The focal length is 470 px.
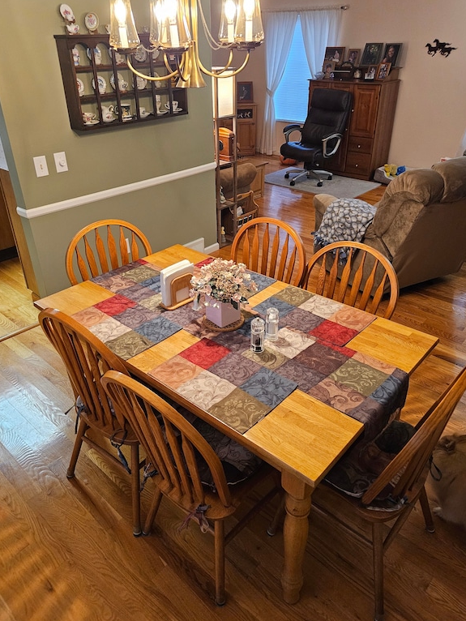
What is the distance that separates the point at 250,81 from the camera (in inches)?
302

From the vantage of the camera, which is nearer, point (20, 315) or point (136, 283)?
point (136, 283)

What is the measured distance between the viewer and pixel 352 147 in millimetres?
6433

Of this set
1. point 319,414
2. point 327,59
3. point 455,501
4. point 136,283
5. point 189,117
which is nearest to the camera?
point 319,414

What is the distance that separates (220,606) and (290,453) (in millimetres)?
754

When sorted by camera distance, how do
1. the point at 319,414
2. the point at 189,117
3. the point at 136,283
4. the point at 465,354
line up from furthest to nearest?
1. the point at 189,117
2. the point at 465,354
3. the point at 136,283
4. the point at 319,414

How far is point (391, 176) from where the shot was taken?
618 cm

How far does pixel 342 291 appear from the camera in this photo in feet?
7.33

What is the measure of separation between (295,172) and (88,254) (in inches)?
190

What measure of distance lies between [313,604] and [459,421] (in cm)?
125

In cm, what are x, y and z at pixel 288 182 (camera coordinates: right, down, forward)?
(75, -175, 637)

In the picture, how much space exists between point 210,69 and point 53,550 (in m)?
3.00

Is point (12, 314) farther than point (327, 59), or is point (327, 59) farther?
point (327, 59)

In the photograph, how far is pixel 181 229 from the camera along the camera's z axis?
3.93 metres

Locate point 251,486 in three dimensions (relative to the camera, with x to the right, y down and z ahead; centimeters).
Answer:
(6, 59, 159)

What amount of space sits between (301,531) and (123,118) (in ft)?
8.89

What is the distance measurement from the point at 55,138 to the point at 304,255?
1726mm

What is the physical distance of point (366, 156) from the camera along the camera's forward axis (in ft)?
20.8

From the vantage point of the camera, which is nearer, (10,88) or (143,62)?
(10,88)

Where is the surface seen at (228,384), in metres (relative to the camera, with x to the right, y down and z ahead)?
(-0.01, 0.25, 1.59)

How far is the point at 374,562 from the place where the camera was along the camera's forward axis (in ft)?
5.23

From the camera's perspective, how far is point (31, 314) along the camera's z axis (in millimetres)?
3355

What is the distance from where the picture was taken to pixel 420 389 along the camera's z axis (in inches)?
105
